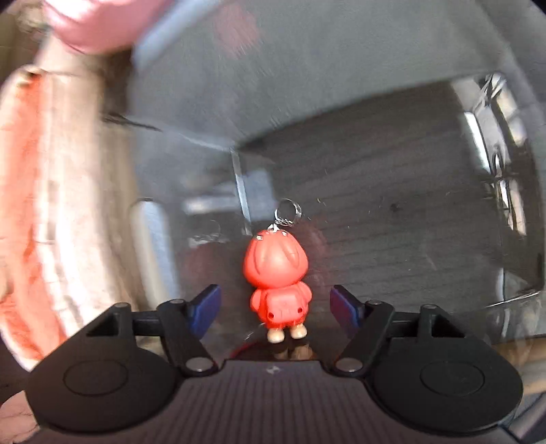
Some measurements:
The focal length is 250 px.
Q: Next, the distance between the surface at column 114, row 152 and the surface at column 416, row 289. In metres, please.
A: 0.750m
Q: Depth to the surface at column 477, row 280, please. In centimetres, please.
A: 15.0cm
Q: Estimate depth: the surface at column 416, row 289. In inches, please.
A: 7.0in
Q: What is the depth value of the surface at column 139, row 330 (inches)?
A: 2.9in
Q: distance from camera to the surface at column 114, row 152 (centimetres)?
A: 58.5cm
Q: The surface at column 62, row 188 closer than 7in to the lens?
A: no
